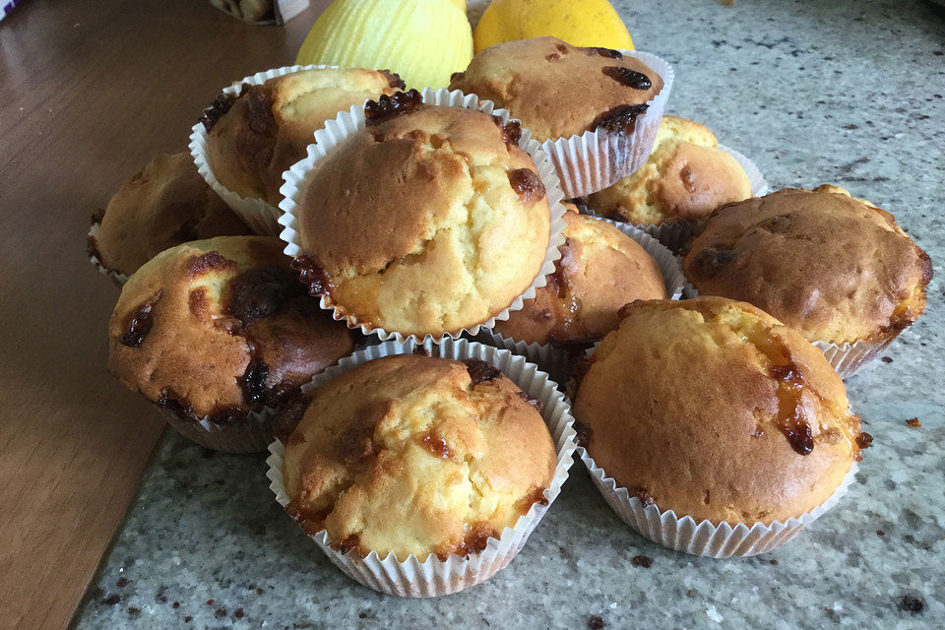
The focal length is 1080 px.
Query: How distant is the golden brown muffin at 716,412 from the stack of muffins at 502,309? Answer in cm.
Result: Roughly 6.1 centimeters.
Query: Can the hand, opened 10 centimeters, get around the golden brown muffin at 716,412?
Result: Yes.
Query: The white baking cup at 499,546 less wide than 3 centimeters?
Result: No.
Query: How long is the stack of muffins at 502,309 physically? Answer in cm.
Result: Roughly 21.0 centimeters.
